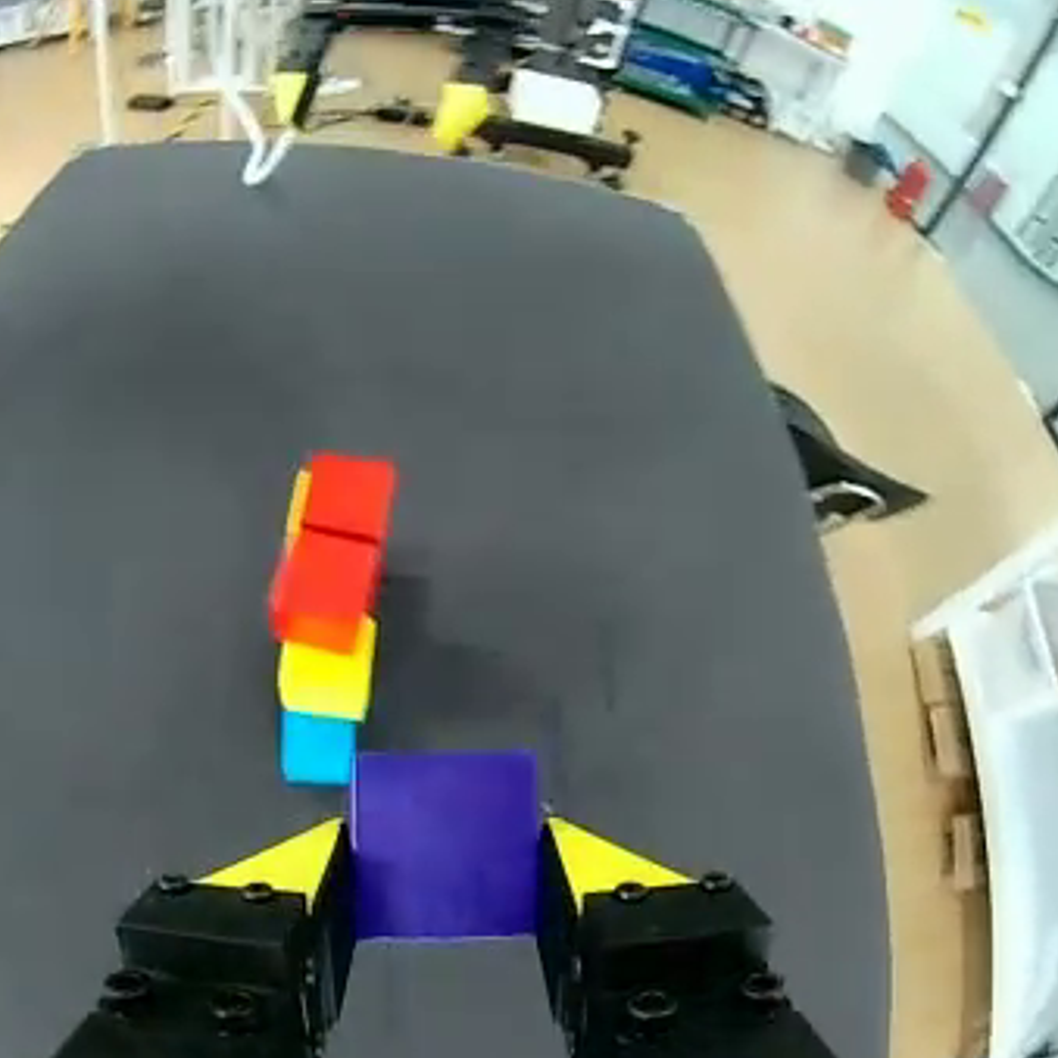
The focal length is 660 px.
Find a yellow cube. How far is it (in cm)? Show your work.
Location: (319, 681)
Edge pixels: (279, 661), (369, 670)
Span in the image = √((369 - 279)² + (670 - 661)²) = 90 px
Real span ≈ 3.3 cm
Depth = focal length × real span / span in the image = 660 × 3.3 / 90 = 24.2 cm
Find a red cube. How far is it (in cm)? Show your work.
Location: (329, 572)
Edge pixels: (302, 642), (344, 538)
Span in the image = √((344 - 302)² + (642 - 538)²) = 112 px
Real span ≈ 3.8 cm
Depth = focal length × real span / span in the image = 660 × 3.8 / 112 = 22.4 cm
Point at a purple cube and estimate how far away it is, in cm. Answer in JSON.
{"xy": [444, 822], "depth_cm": 11.6}
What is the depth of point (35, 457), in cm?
33.5
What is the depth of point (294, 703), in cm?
24.0
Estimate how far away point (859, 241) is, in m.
2.599
